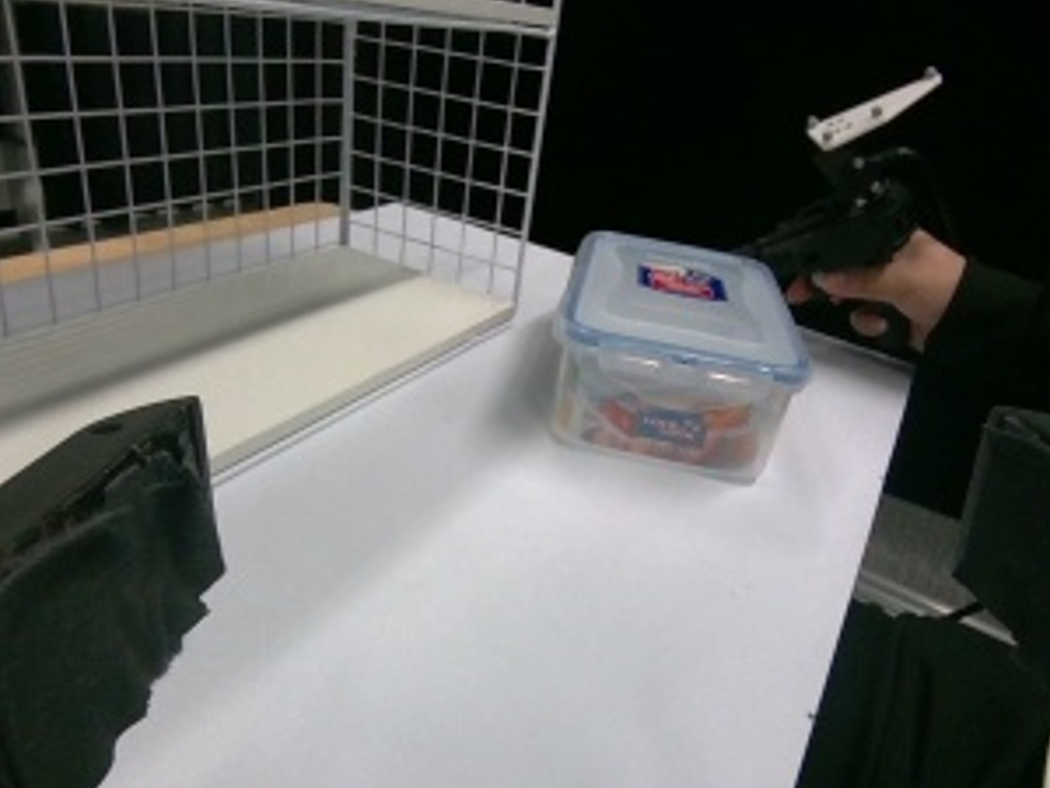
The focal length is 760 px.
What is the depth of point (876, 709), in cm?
34.2
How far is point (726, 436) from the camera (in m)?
0.370
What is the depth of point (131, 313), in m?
0.427
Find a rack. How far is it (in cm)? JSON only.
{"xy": [299, 250], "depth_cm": 57.8}
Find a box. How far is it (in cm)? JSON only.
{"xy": [677, 330], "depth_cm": 37.2}
